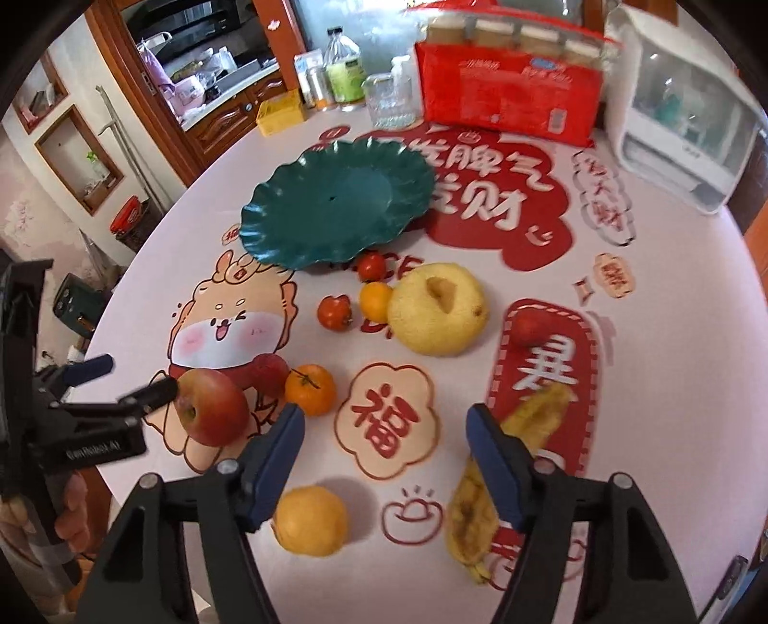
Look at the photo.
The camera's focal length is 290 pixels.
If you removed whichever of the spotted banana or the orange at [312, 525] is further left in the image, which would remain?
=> the spotted banana
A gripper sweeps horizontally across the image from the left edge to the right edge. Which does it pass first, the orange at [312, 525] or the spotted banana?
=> the orange
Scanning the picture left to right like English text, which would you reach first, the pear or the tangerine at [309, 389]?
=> the tangerine
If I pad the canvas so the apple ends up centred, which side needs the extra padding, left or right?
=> left
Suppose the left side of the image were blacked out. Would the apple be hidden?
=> yes
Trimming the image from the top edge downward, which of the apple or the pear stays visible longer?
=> the apple
